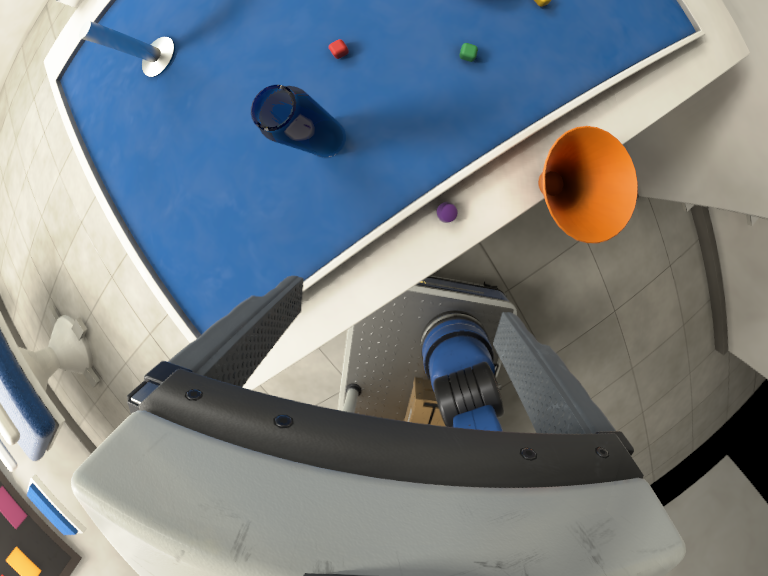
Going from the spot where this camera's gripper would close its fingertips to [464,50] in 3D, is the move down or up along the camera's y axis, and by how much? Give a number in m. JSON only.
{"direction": "up", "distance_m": 0.243}

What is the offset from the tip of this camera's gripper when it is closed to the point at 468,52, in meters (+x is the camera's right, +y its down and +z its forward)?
(0.070, -0.241, 0.044)

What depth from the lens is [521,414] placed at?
1.438 m

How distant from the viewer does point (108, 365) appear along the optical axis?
5.148 feet

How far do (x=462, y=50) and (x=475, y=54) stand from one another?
1.3 cm

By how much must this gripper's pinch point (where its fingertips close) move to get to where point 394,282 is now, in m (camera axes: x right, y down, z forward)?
(0.000, -0.021, 0.147)

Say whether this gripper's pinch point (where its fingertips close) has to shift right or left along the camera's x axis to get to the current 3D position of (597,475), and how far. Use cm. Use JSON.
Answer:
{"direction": "right", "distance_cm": 4.1}

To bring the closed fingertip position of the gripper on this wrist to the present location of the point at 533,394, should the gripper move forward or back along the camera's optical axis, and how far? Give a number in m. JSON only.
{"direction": "back", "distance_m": 0.071}

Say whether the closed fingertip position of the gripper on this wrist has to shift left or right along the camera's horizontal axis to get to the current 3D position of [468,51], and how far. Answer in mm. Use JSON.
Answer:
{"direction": "right", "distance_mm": 70}

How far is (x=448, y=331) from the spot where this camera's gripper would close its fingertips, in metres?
0.685

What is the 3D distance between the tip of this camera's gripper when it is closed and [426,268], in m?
0.149

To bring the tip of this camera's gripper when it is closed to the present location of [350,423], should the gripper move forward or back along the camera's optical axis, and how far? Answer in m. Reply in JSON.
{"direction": "back", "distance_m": 0.136}

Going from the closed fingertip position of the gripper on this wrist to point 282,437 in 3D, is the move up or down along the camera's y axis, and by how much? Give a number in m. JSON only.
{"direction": "down", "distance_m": 0.016}

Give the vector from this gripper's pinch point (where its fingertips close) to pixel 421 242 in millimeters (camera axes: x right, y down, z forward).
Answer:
(28, -63, 132)

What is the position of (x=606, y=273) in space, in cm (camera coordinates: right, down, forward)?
(96.8, -6.3, 120.2)

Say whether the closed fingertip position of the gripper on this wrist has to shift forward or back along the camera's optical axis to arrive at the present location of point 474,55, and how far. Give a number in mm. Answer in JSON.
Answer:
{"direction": "forward", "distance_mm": 45}

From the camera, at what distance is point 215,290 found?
36.0 centimetres

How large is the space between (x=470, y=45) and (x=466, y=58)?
0.048 feet

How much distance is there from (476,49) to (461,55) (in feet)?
0.054

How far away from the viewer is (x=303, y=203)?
323mm
